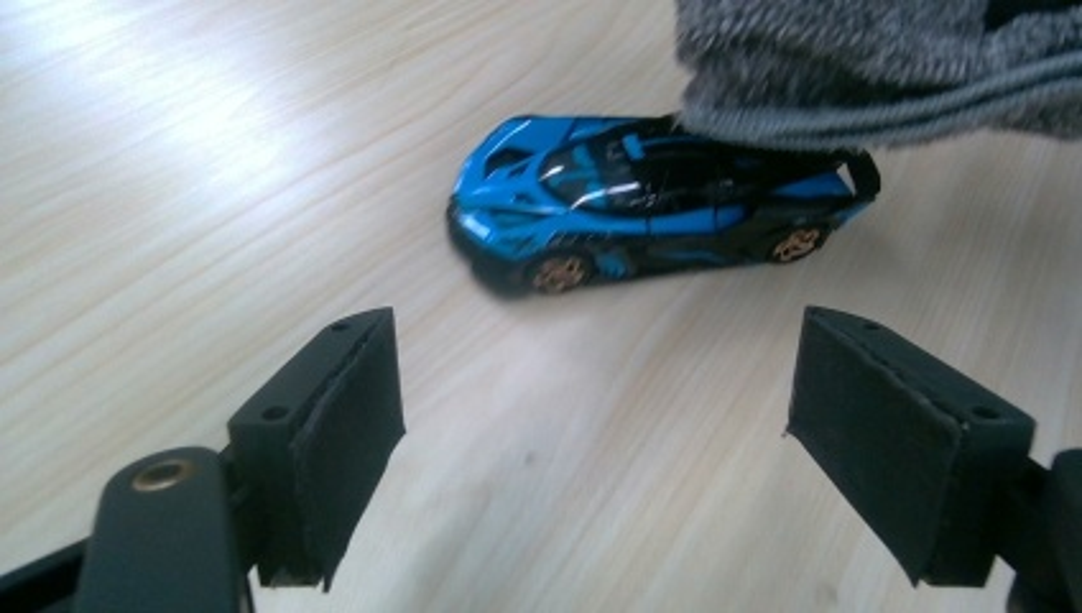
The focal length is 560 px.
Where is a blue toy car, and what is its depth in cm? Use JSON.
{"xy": [639, 203], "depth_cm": 18.6}
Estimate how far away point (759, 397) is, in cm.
17.8
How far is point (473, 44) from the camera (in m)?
0.277
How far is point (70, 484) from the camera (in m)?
0.144
